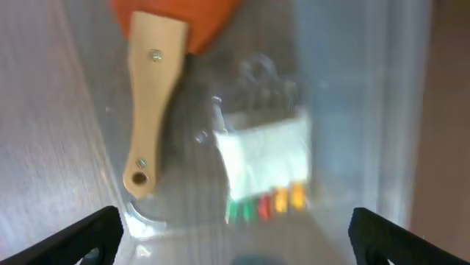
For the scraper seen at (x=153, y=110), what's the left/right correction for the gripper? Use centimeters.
5.5 centimeters to the left.
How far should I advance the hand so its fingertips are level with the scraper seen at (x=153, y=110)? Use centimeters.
8.4 centimeters.
